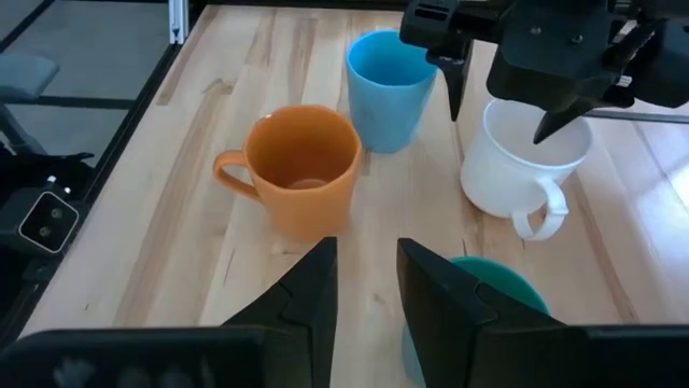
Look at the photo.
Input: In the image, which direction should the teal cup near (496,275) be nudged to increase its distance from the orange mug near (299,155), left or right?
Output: Right.
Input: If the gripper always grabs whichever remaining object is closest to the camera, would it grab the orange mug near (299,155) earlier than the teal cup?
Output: No.
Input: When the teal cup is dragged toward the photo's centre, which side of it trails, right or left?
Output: Right.
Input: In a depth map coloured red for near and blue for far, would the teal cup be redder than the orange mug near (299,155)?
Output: Yes.
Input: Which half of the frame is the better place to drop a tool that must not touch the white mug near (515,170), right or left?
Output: Left.
